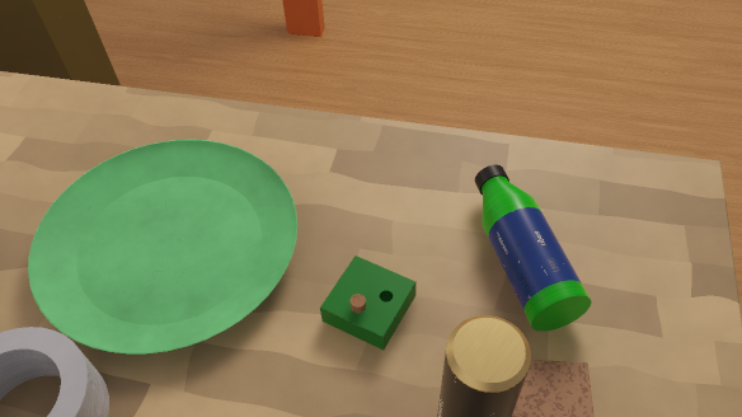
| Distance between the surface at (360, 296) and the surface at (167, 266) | 18.8 cm |
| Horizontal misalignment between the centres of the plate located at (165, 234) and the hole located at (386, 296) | 21.3 cm |
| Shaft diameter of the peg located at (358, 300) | 1.3 cm |
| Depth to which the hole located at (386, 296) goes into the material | 0.9 cm |
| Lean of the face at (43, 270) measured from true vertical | 64° |
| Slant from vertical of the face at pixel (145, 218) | 90° |
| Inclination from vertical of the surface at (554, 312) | 0° |
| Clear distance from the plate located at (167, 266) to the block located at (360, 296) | 4.5 cm |
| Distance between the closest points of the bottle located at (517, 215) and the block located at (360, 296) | 7.7 cm |
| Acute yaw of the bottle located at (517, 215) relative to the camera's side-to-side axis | 74° |
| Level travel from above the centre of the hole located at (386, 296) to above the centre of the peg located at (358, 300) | 2.5 cm |
